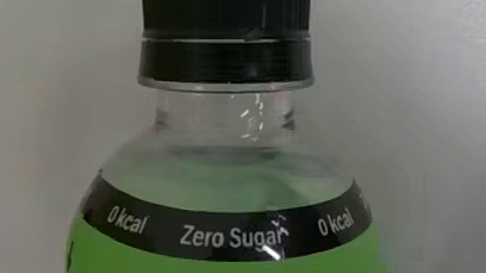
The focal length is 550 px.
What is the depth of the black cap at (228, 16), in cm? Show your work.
Real size ~ 3.0 cm
Edge pixels: (145, 16), (309, 17)
Apparent size = sqrt((309 - 145)**2 + (17 - 16)**2) = 164 px
Distance = focal length * real size / apparent size = 550 * 3.0 / 164 = 10.1 cm
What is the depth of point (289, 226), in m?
0.09
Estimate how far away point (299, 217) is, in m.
0.09
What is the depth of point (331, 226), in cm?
9.1
